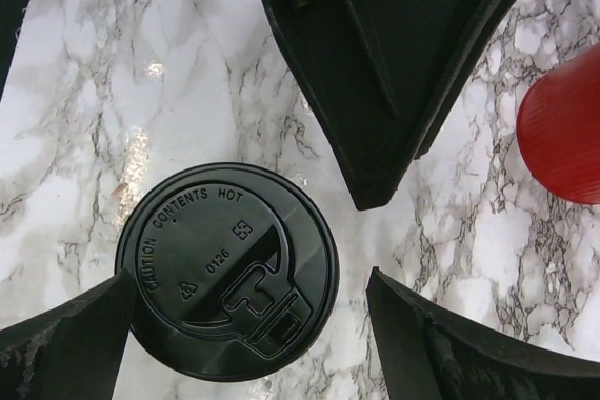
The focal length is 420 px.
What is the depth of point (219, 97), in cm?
28.7
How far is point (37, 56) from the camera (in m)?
0.281
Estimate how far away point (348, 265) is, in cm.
28.3
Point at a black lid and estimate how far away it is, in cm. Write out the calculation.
Position in the image: (226, 247)
Endpoints: (201, 167), (257, 377)
Size in the image = √((257 − 201)² + (377 − 167)²) = 217 px
True size ≈ 8.1 cm
Depth = focal length × true size ÷ size in the image = 420 × 8.1 ÷ 217 = 15.7 cm
